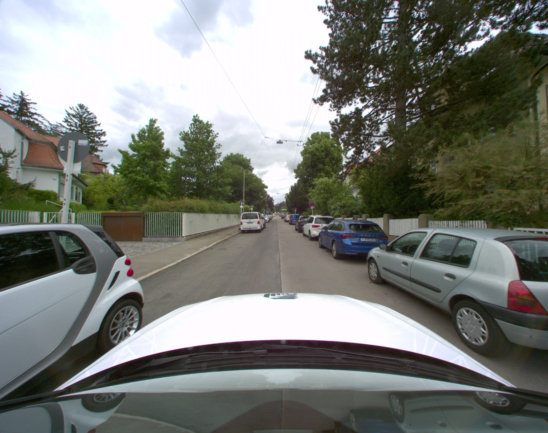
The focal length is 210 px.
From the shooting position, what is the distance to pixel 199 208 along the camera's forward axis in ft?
48.7

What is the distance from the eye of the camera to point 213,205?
18.8 metres

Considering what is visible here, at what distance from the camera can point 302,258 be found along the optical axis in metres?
7.56

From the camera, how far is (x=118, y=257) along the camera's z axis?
252 cm

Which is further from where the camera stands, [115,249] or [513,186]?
[513,186]

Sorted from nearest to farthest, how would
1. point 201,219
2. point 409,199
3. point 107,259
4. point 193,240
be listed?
point 107,259 → point 409,199 → point 193,240 → point 201,219

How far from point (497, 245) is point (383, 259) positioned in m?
2.18

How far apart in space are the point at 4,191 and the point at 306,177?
125 ft

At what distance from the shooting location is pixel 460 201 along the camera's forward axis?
612cm

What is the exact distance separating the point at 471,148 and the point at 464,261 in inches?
226

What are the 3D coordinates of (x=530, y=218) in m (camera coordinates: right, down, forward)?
(6.65, 0.08, 5.41)

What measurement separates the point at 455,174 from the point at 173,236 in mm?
13833

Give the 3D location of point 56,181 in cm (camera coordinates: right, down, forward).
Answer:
(-2040, -302, 1887)

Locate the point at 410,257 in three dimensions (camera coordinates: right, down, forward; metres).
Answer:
(2.35, 0.74, 3.64)

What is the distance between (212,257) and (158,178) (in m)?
11.1

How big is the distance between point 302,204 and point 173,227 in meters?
47.0

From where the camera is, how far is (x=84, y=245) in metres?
2.24

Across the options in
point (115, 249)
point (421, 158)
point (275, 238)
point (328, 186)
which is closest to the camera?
point (115, 249)

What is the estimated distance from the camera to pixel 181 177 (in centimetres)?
2452

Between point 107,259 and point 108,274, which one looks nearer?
point 108,274

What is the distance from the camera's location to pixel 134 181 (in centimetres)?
1527

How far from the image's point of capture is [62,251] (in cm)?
201
